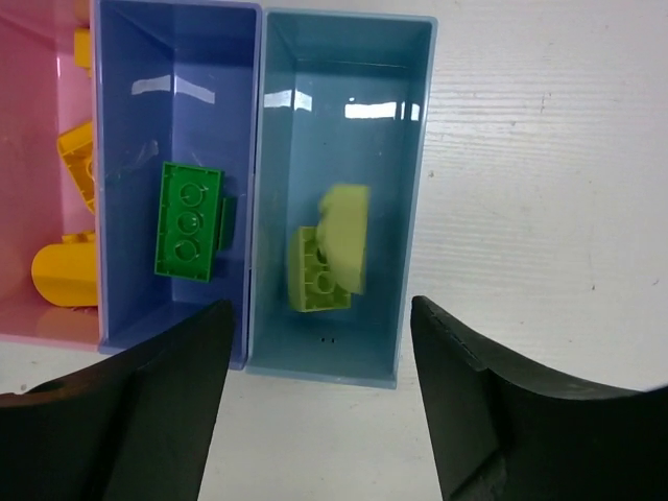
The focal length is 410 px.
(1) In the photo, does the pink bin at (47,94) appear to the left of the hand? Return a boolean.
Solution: true
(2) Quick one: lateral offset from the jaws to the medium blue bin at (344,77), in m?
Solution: 0.011 meters to the right
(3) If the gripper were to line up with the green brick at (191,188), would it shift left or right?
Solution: left
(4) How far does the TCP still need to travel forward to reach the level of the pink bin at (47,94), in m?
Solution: ~0.151 meters
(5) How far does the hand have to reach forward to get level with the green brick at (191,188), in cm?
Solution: ~9.2 centimeters
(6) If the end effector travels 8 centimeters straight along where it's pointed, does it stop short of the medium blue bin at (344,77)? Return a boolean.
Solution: true
